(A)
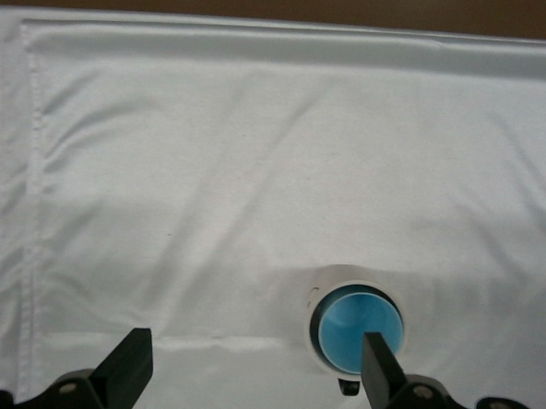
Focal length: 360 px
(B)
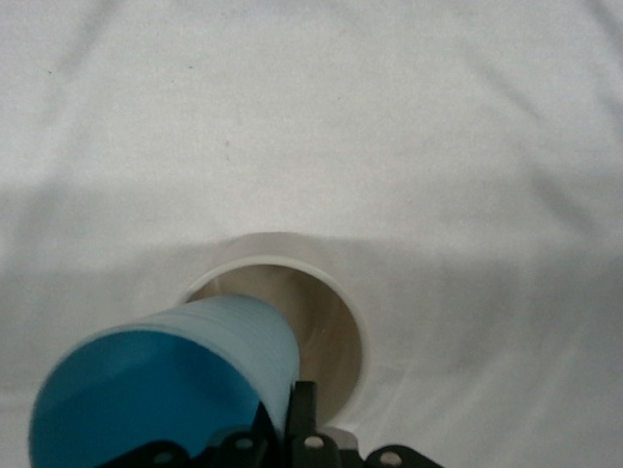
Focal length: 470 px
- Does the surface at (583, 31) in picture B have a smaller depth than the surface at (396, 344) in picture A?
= yes
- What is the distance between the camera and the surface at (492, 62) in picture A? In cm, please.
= 38.2
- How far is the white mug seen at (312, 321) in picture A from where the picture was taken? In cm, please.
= 32.1
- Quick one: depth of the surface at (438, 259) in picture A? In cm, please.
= 39.4
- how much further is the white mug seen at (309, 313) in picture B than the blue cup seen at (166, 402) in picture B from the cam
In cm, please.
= 9.0
